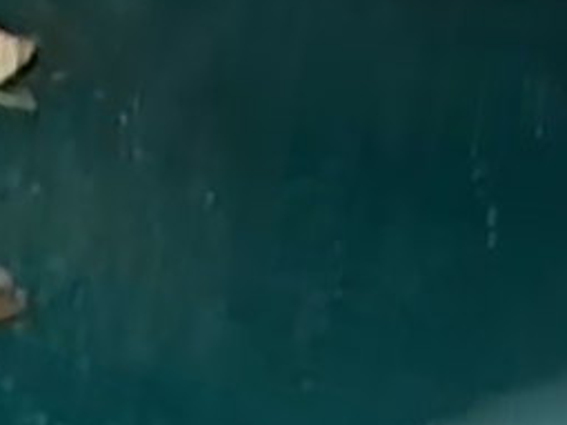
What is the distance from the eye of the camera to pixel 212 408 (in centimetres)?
42.1

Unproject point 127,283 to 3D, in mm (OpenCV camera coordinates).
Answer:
(-44, 20, 463)

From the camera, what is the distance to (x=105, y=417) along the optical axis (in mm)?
412

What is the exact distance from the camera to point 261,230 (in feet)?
1.606

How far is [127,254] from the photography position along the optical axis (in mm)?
477

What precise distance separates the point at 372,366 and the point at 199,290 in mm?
56

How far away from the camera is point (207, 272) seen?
47.0 cm

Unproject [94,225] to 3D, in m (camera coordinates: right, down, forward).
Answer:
(-0.056, 0.004, 0.486)

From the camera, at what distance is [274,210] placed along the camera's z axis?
498mm

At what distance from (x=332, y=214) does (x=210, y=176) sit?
0.042 m

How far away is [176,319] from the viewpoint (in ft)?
1.485

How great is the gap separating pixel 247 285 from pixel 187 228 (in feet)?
0.098

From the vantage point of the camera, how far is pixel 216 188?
1.668ft

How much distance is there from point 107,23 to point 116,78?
0.042 metres

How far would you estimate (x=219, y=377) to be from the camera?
43.5 centimetres

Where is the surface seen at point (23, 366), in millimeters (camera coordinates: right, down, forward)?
(-67, 40, 424)

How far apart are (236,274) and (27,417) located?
88mm

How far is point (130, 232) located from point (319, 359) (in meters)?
0.076
